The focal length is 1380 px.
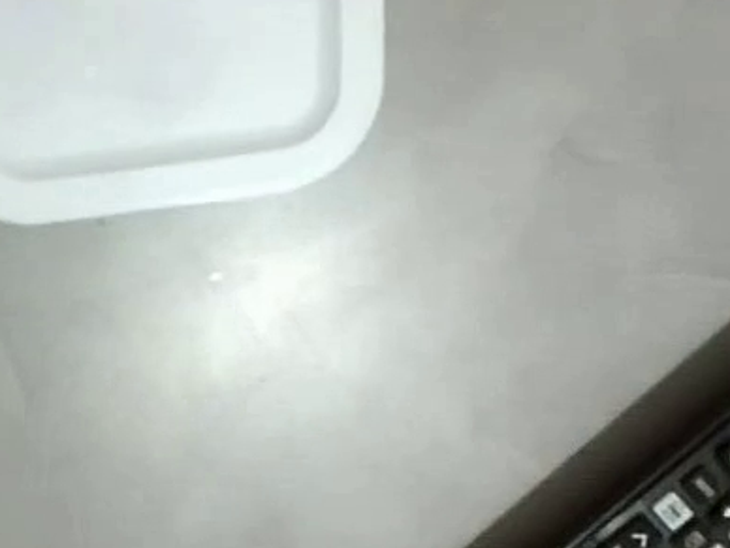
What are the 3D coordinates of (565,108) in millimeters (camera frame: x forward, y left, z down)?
(377, -49, -41)

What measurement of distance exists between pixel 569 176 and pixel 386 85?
0.056 m

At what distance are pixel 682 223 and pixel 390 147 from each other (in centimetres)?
8.4

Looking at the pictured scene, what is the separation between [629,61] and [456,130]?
0.046m

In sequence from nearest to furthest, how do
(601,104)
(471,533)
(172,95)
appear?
1. (172,95)
2. (601,104)
3. (471,533)

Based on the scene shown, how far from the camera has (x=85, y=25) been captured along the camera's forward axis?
0.334m

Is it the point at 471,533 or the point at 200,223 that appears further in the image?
the point at 471,533

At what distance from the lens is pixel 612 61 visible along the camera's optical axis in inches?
14.81

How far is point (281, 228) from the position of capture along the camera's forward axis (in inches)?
14.35

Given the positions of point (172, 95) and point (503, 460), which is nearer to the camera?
point (172, 95)

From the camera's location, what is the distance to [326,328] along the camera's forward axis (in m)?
0.377

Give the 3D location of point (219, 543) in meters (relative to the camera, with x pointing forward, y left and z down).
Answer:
(0.387, 0.041, 0.076)

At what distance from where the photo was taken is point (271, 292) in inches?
14.51

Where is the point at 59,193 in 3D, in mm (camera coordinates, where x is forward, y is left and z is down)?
(343, 76, -21)

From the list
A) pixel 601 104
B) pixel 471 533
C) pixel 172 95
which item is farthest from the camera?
pixel 471 533

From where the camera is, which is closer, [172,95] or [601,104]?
[172,95]

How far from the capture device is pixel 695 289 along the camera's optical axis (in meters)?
0.403

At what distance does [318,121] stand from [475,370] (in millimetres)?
84

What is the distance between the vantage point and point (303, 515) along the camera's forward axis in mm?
392

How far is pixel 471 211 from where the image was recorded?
0.378m

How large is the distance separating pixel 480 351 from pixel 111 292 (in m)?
0.104

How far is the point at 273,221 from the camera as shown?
363 millimetres

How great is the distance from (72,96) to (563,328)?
0.490 ft
